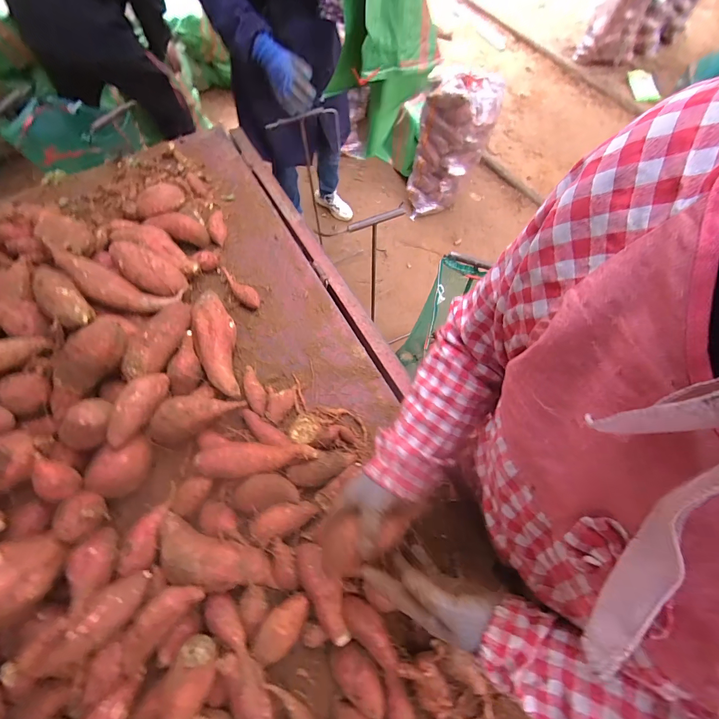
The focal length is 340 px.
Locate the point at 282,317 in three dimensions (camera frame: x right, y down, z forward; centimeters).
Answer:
(-17.5, -9.6, 78.1)

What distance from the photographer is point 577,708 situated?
28.5cm

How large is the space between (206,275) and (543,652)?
34.69 inches

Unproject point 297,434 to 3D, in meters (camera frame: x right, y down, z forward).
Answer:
(-0.116, 0.140, 0.638)

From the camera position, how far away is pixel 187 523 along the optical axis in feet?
1.869

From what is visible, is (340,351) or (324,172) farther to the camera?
(324,172)

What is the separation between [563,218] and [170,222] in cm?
84.6

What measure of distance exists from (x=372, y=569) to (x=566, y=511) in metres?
0.254

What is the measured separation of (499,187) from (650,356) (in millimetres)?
2147

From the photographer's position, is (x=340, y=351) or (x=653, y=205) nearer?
(x=653, y=205)

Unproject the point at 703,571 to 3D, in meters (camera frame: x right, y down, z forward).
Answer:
(0.170, 0.105, 0.169)

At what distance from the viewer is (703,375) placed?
0.522 ft

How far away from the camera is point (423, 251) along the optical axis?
1826mm

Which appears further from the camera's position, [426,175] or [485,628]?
[426,175]

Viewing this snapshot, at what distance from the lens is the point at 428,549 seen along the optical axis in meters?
0.585

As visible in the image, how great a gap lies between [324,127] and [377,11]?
473 mm

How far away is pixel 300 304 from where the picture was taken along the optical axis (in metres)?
0.793

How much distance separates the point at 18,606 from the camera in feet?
1.508

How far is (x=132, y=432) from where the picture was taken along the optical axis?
1.880 ft

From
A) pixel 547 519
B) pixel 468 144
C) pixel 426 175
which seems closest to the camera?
pixel 547 519

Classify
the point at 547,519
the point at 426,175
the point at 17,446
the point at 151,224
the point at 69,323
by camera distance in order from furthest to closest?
the point at 426,175, the point at 151,224, the point at 69,323, the point at 17,446, the point at 547,519

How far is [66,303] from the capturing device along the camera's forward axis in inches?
23.45

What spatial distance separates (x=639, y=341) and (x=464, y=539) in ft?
1.743
